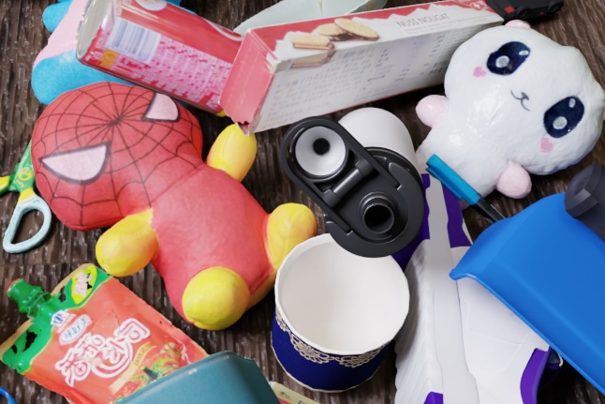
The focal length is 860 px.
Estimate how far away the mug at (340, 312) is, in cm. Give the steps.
Edges: (328, 234), (328, 392)
Real span parallel to the image plane ≈ 10.8 cm
Apparent span = 392 − 234 = 158 px
Distance from the camera = focal length × real span / apparent span = 860 × 10.8 / 158 = 58.8 cm
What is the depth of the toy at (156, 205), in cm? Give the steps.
Edges: (38, 116), (281, 265)
Real span parallel to the image plane ≈ 20.3 cm
Apparent span = √((281 − 38)² + (265 − 116)²) = 285 px
Distance from the camera = focal length × real span / apparent span = 860 × 20.3 / 285 = 61.3 cm
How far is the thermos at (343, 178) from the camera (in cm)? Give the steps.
Edges: (312, 117), (405, 248)
Real span parallel to the image plane ≈ 11.1 cm
Apparent span = √((405 − 312)² + (248 − 117)²) = 161 px
Distance from the camera = focal length × real span / apparent span = 860 × 11.1 / 161 = 59.3 cm
